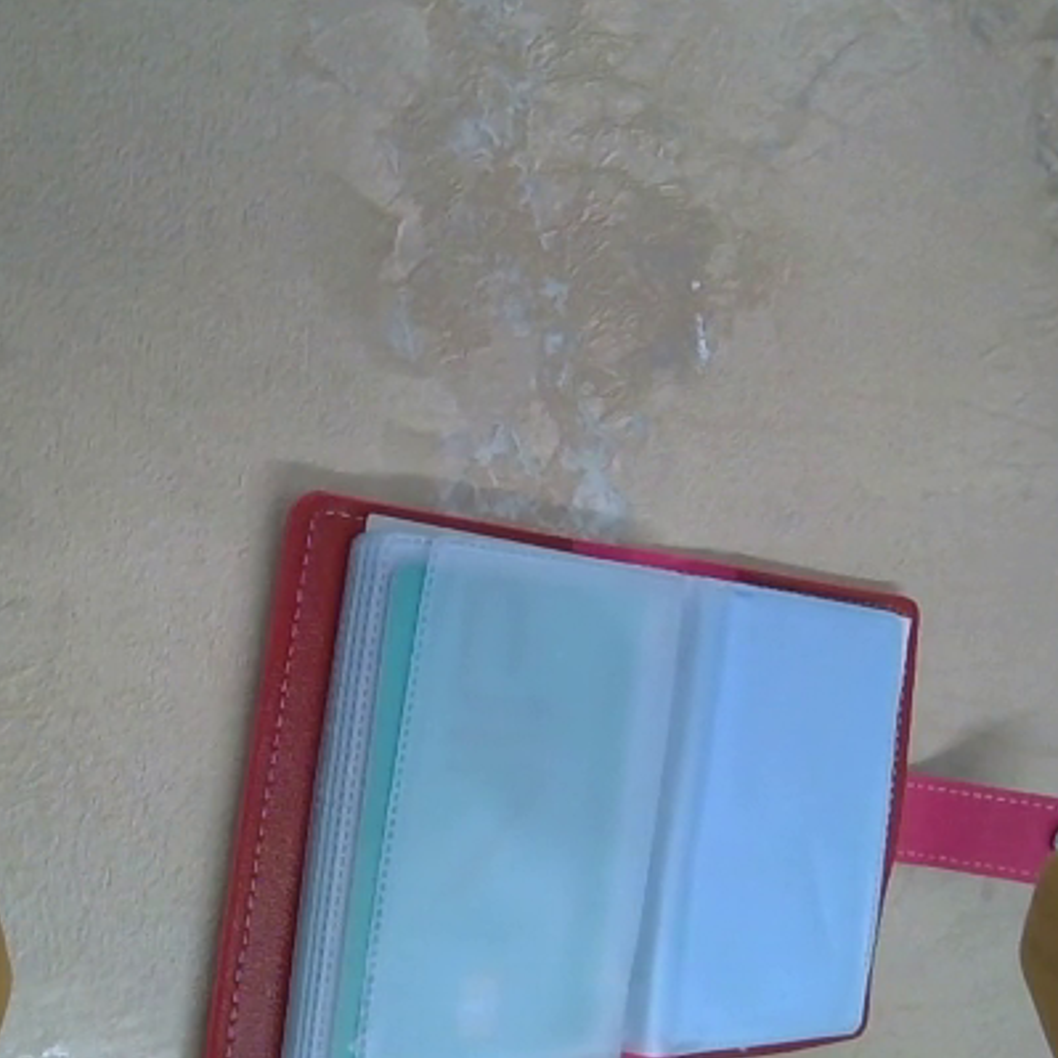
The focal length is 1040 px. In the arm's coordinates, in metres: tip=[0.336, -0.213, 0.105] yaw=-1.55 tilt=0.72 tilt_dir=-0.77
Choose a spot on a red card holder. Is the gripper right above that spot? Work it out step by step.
Red card holder: at (955, 828)
Spot straight below the gripper: (217, 751)
Error right in the image ≈ 0.175 m
Error up in the image ≈ -0.034 m
Image right, in the arm's axes = (cos(yaw), sin(yaw)) = (cos(-1.55), sin(-1.55)) = (0.021, -1.000)
Image up, in the arm's axes = (-sin(yaw), cos(yaw)) = (1.000, 0.021)
Move = error right × image right + error up × image up = 0.175 × (0.021, -1.000) + (-0.034) × (1.000, 0.021) = (-0.030, -0.176) m
Target = tip + move = (0.336, -0.213) + (-0.030, -0.176) = (0.306, -0.389) m
Distance to move = √((-0.030)² + (-0.176)²) = 0.179 m
Lined up (within 0.02 m)? 0.179 ≥ 0.02, so no
